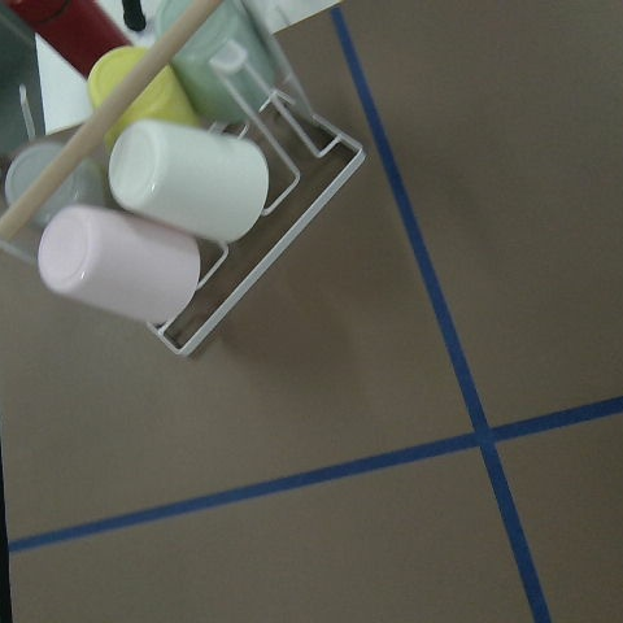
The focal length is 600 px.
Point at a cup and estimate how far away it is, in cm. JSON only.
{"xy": [126, 265], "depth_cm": 36.4}
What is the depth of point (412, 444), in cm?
42.5
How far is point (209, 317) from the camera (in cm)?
51.3
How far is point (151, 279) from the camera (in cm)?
37.9
